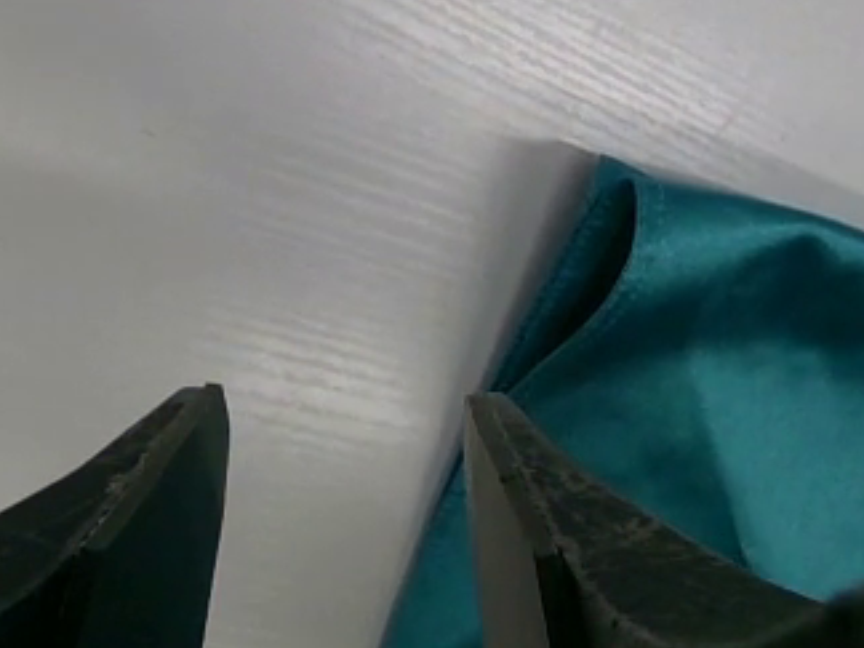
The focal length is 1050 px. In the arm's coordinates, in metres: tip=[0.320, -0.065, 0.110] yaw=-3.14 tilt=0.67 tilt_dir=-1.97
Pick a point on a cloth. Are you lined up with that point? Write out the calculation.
Cloth: at (846, 406)
Where the gripper would land if lowered vertically: (230, 248)
Gap right in the picture ≈ 0.178 m
Gap up in the picture ≈ -0.060 m
Picture right, in the arm's axes = (cos(yaw), sin(yaw)) = (cos(-3.14), sin(-3.14)) = (-1.000, -0.002)
Picture up, in the arm's axes = (-sin(yaw), cos(yaw)) = (0.002, -1.000)
Move = gap right × picture right + gap up × picture up = 0.178 × (-1.000, -0.002) + (-0.060) × (0.002, -1.000) = (-0.178, 0.060) m
New position = tip + move = (0.320, -0.065) + (-0.178, 0.060) = (0.142, -0.005) m
Distance to move = √((-0.178)² + 0.060²) = 0.188 m
Lined up (within 0.02 m)? 0.188 ≥ 0.02, so no
